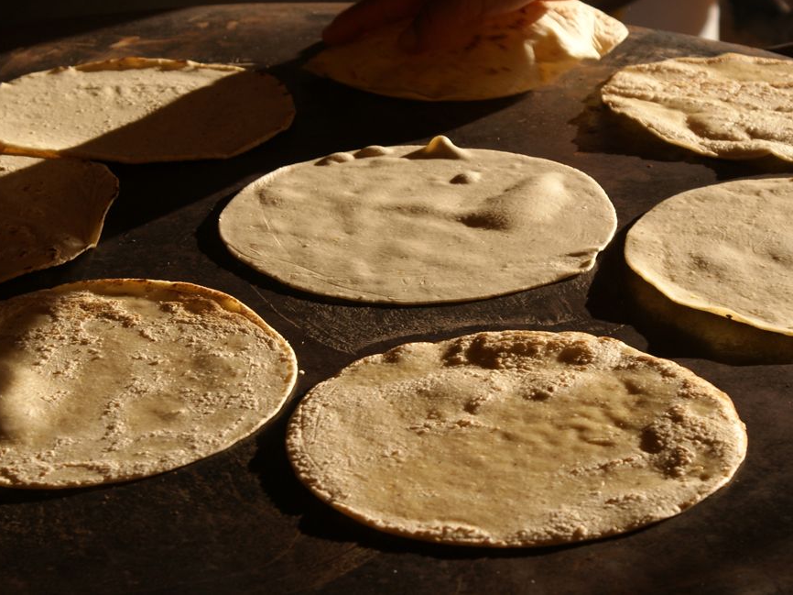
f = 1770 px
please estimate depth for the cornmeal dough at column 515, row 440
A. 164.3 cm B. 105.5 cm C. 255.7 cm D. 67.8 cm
D. 67.8 cm
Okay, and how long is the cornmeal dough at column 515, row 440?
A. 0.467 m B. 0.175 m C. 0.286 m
B. 0.175 m
